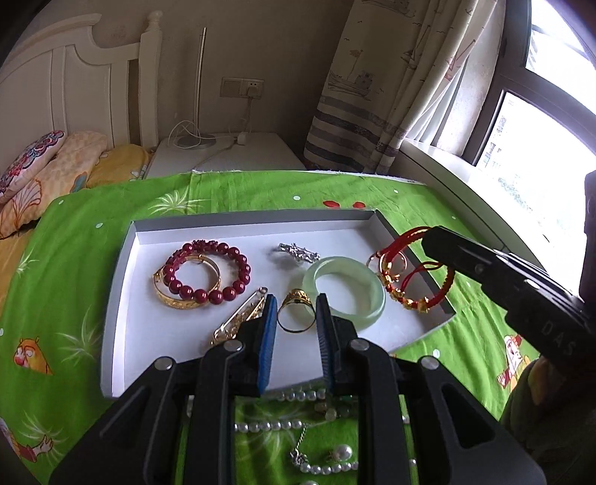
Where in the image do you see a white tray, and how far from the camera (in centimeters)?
(x=121, y=268), 15.3 cm
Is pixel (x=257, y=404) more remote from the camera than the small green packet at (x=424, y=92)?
No small green packet in this image.
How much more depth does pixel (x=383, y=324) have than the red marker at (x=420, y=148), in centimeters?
No red marker in this image.
